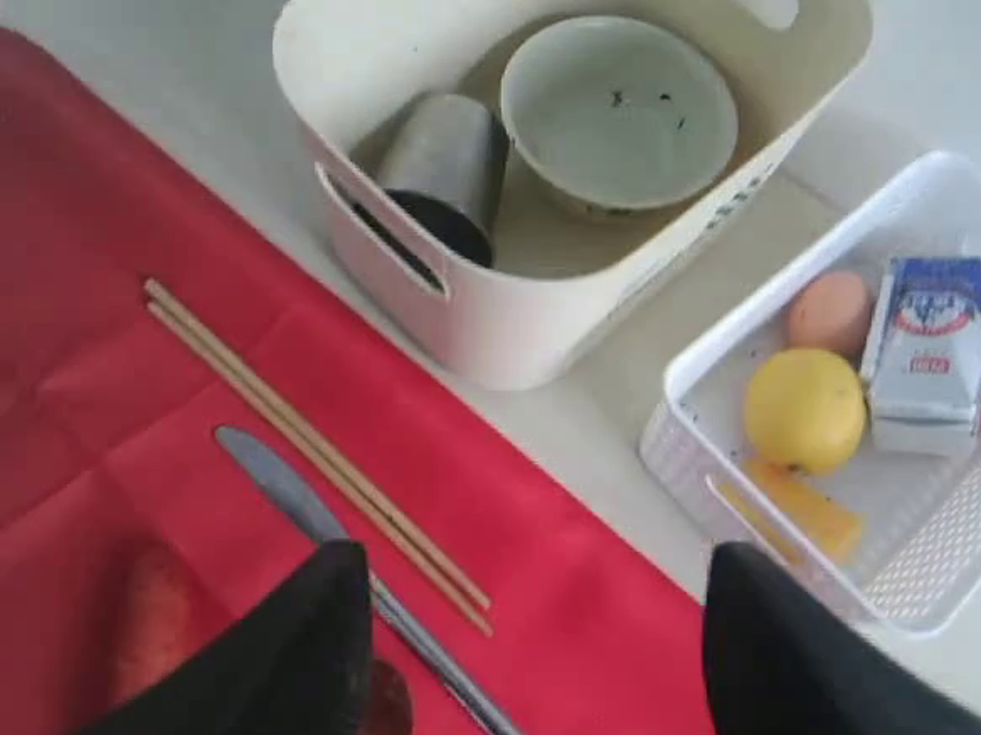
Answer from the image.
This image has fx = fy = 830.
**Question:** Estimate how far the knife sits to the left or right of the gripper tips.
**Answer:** 4.7 inches left, roughly.

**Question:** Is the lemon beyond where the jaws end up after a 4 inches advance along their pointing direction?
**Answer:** yes

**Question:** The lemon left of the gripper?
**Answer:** no

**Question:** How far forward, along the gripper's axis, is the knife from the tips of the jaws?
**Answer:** It's 9.9 inches.

